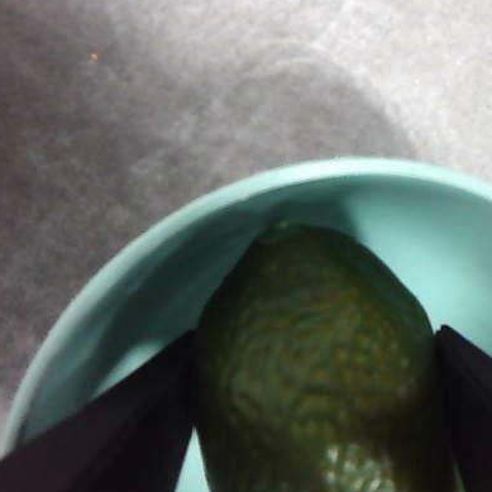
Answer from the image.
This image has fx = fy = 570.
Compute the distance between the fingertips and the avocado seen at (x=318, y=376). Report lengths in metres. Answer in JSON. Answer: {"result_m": 0.03}
